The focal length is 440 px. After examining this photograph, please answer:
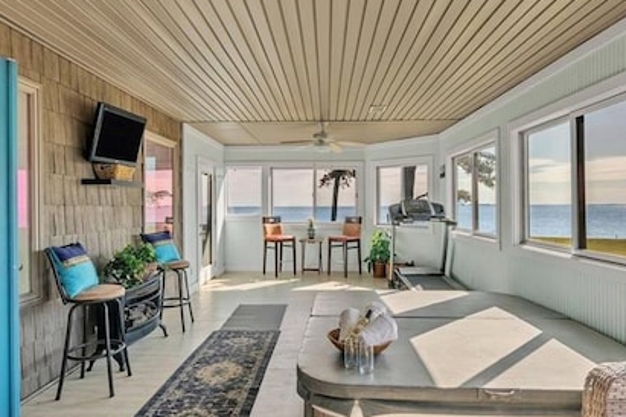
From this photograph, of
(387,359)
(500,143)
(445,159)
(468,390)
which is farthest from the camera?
(445,159)

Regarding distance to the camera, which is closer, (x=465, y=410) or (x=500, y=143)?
(x=465, y=410)

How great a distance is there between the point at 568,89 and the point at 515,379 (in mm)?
2606

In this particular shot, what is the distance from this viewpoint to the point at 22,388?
3.38m

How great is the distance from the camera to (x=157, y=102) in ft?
18.4

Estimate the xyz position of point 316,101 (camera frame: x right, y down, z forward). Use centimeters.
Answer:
(4, -128, 527)

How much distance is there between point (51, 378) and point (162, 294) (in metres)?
1.38

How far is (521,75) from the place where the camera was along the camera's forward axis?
4.30 m

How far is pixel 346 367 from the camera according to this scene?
2.64 metres

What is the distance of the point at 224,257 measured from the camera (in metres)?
9.61

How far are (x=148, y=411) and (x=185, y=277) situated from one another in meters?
3.25

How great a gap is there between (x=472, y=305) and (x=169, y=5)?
361cm

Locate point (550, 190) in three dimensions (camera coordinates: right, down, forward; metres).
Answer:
(2.33, -0.17, 4.29)

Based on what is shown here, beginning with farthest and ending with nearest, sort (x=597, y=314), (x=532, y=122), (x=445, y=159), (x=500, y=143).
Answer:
(x=445, y=159), (x=500, y=143), (x=532, y=122), (x=597, y=314)

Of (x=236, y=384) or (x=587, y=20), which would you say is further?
(x=236, y=384)

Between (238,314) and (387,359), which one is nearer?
(387,359)

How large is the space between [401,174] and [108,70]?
6023 millimetres

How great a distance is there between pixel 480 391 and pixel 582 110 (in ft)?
8.58

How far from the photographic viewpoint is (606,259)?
11.2ft

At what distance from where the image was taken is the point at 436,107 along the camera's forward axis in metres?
5.63

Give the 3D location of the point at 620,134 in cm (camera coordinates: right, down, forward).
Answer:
(232, -56, 329)

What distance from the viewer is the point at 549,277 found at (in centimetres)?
411

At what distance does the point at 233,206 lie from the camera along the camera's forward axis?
384 inches
